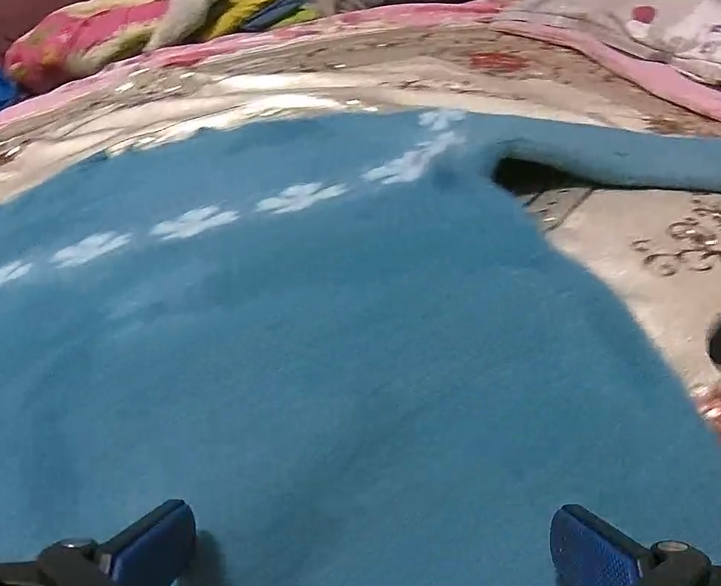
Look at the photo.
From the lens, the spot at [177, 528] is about 12.1 cm away.
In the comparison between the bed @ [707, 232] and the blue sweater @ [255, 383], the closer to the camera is the blue sweater.
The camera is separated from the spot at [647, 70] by 67.3 cm.
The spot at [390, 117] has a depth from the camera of 47.3 cm.
